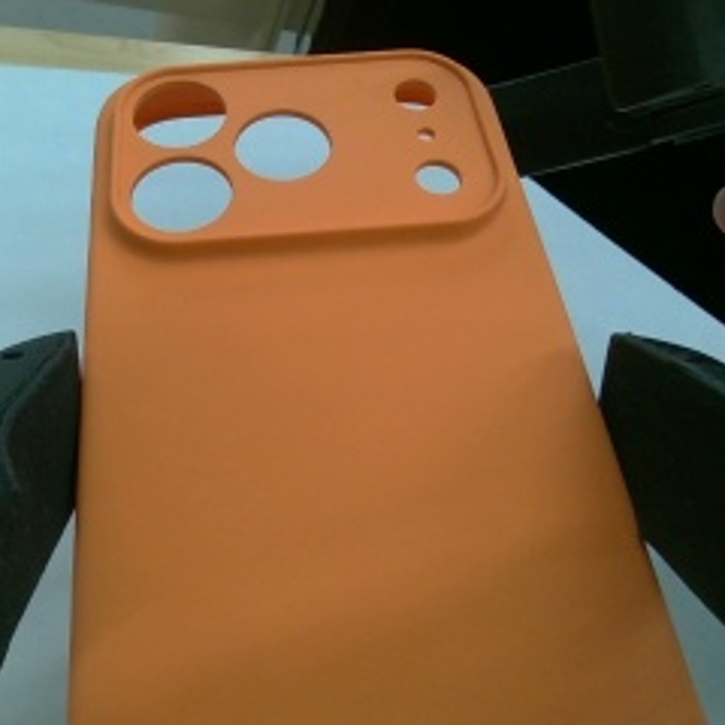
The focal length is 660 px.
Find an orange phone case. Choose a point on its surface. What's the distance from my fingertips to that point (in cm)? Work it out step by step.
Where the fingertips would meet: at (331, 400), depth ≈ 11.2 cm
Orange phone case: at (364, 560), depth ≈ 7.4 cm
Ahead = object depth − fingertip depth = 7.4 − 11.2 = -3.8 cm
Right of the fingertips ≈ 0.0 cm
Down from the fingertips ≈ 1.6 cm
Straight-line distance = √(ahead² + right² + down²) = √((-3.8)² + 0.0² + 1.6²) = 4.1 cm
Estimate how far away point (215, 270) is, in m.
0.092
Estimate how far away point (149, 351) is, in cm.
8.7
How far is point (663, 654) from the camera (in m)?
0.071
